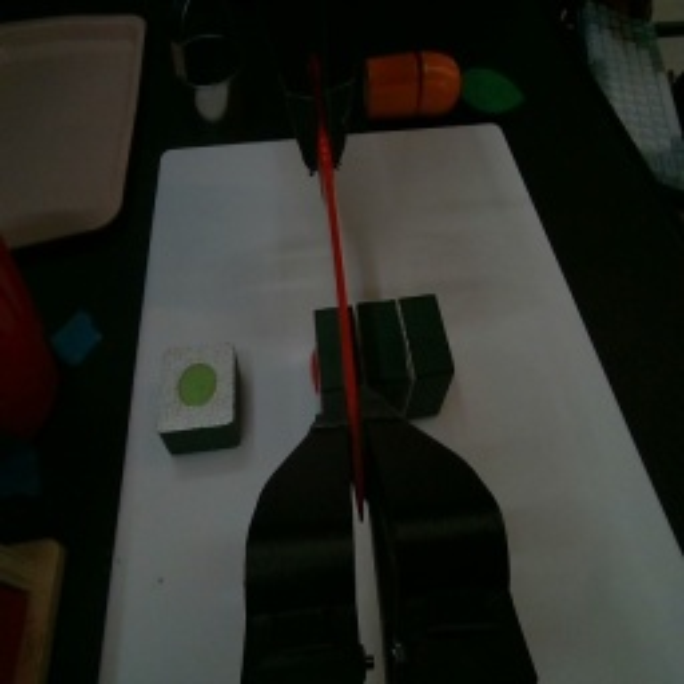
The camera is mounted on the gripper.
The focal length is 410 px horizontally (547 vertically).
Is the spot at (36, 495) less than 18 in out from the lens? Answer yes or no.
Yes
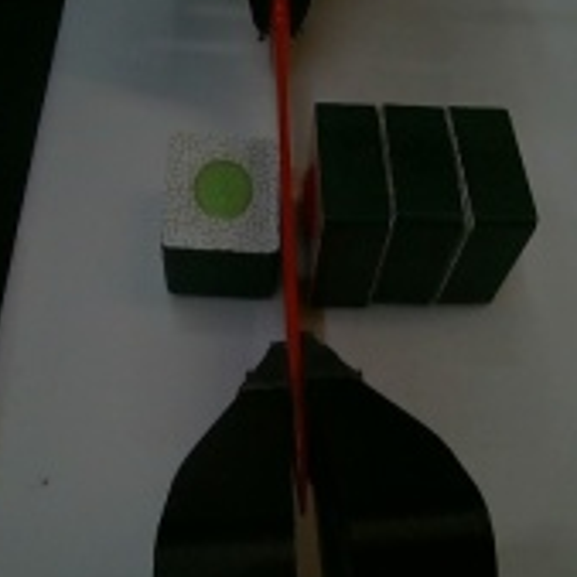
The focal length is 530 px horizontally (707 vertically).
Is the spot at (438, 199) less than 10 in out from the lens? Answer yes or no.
Yes
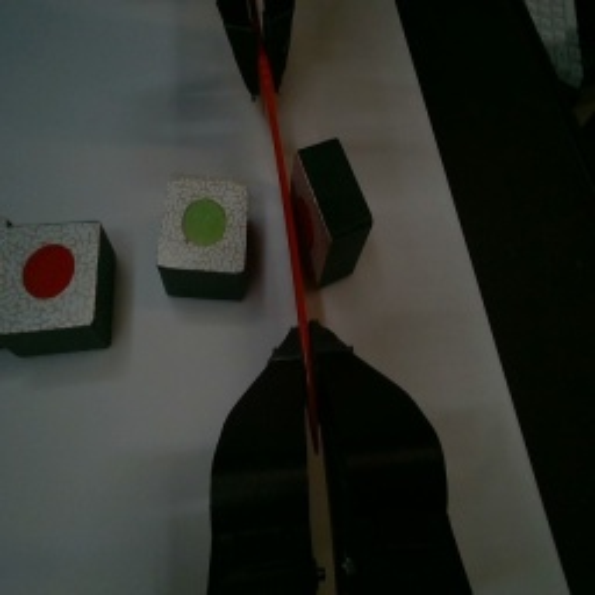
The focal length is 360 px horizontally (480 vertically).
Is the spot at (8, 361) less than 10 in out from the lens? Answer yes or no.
Yes
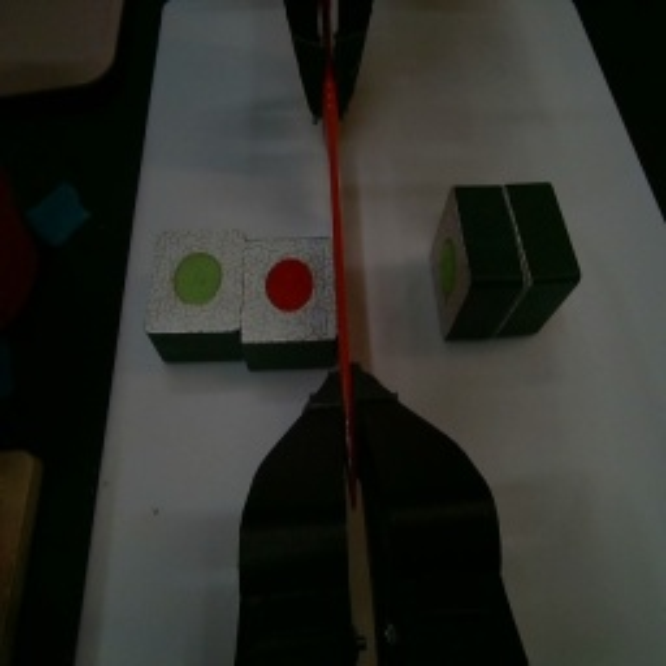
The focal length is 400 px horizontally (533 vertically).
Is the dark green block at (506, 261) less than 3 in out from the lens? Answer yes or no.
No
